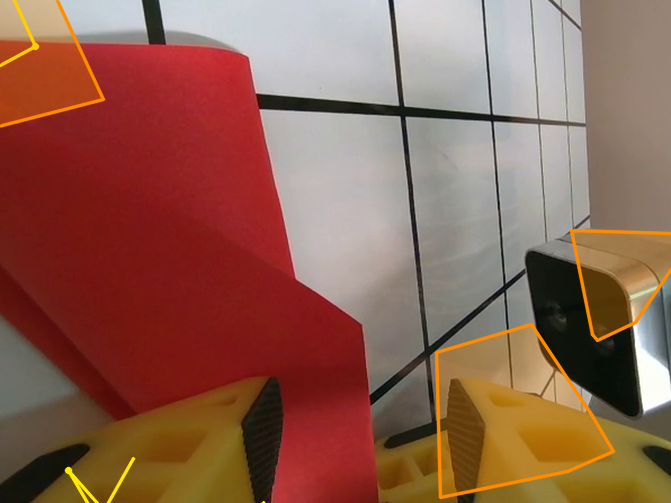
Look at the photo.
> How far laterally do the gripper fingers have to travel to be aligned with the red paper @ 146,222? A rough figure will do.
left by 43 millimeters
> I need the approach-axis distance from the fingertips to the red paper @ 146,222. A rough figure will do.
11 millimeters
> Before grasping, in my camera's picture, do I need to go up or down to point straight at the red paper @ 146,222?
up
